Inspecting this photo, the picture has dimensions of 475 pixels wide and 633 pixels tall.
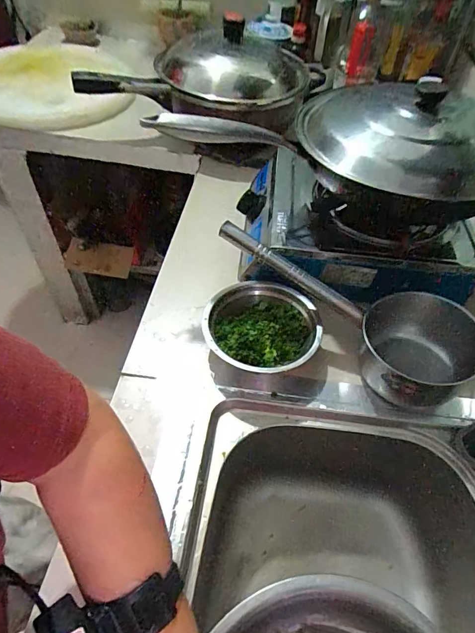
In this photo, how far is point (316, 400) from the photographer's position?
0.528m

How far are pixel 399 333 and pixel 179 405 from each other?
0.353m

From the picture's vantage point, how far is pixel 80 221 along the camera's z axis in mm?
1254

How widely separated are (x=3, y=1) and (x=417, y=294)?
1538 millimetres

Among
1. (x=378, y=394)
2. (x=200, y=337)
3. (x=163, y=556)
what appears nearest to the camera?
(x=163, y=556)

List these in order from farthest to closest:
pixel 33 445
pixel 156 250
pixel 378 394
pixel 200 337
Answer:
pixel 156 250, pixel 200 337, pixel 378 394, pixel 33 445

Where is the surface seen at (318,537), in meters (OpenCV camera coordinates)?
(0.132, 0.357, 0.583)

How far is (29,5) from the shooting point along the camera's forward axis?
4.437ft

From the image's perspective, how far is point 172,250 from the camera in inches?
46.90

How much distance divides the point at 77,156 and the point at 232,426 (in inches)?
33.41

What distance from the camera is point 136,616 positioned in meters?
0.271

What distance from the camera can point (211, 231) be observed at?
1092 millimetres

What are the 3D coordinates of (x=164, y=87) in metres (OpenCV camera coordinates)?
(-0.139, -0.443, 0.843)

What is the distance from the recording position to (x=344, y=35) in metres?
1.143

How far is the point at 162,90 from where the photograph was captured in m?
0.854

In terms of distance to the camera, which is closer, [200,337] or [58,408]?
[58,408]

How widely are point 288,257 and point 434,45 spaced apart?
47.65 inches

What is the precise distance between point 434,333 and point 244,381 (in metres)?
0.296

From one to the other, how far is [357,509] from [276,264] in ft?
1.337

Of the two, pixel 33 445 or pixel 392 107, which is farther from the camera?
pixel 392 107

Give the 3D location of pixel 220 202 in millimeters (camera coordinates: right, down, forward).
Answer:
(-35, -269, 1000)

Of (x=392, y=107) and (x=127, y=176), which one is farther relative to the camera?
(x=127, y=176)

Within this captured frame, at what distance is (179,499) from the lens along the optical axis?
17.25 inches
